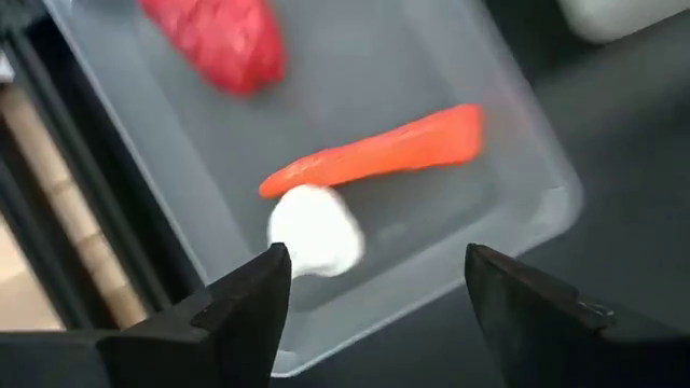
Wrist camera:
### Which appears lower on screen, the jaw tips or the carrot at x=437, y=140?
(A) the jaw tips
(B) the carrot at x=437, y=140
A

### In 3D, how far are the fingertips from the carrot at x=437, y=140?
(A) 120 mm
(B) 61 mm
A

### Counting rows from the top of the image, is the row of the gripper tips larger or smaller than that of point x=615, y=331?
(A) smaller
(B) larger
A

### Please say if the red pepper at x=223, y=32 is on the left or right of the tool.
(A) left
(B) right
A

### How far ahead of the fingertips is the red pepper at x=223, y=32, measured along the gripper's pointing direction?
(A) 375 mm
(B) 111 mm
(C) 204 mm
B

